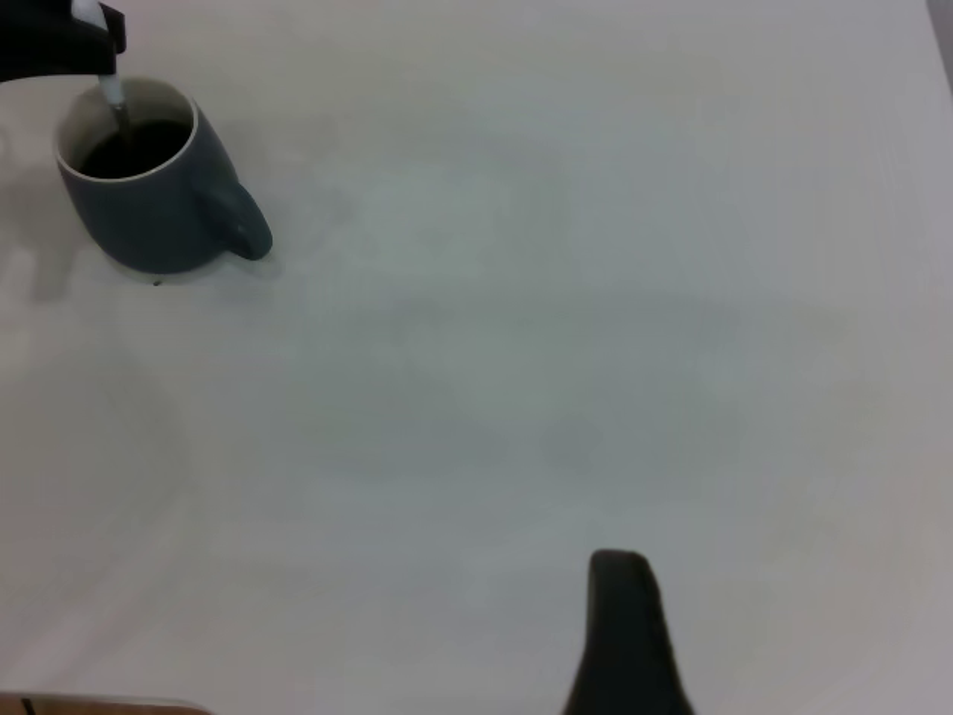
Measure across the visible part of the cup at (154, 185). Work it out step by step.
Real span ≈ 9.5 cm
Edges: (85, 225), (223, 146)
Span in pixels = √((223 − 85)² + (225 − 146)²) = 159 px
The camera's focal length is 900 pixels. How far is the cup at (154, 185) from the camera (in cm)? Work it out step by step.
Distance = focal length × real span ÷ span in pixels = 900 × 9.5 ÷ 159 = 53.8 cm
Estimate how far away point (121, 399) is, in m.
0.527
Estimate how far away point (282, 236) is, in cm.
58.4
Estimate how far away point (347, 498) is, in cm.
49.7
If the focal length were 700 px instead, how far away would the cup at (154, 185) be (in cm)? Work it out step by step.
Distance = focal length × real span ÷ span in pixels = 700 × 9.5 ÷ 159 = 41.8 cm
